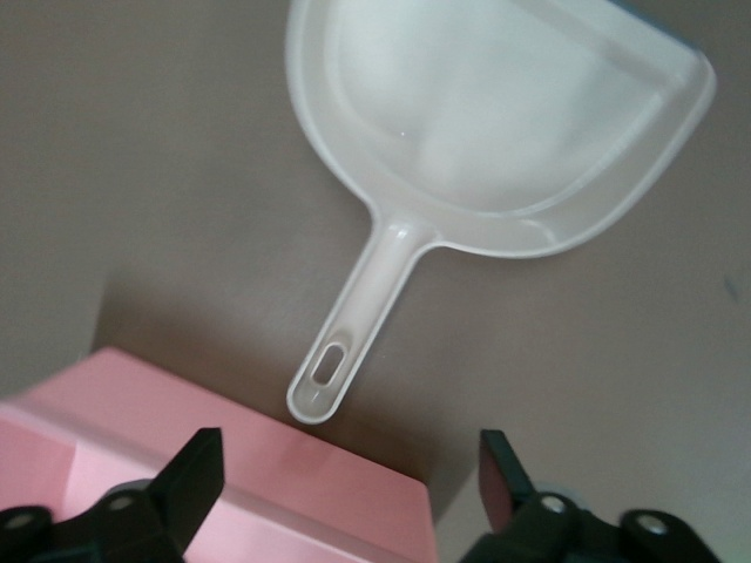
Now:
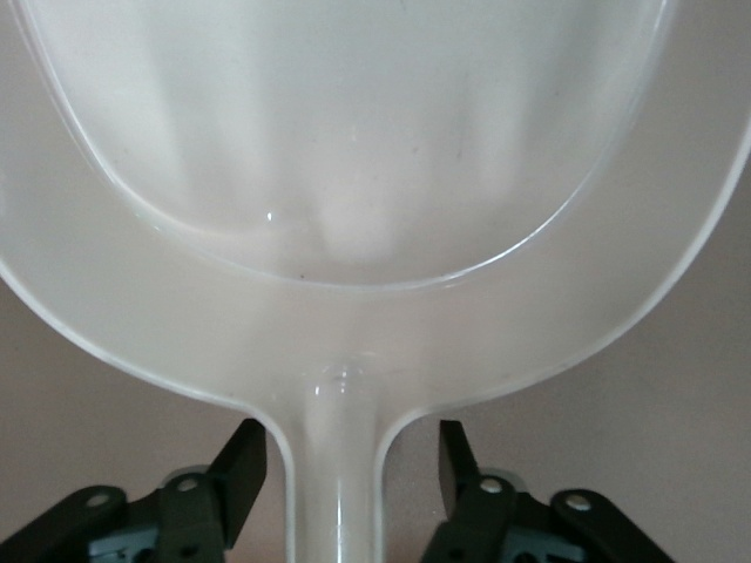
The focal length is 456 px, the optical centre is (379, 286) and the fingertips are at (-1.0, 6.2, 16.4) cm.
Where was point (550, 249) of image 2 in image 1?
[528, 217]
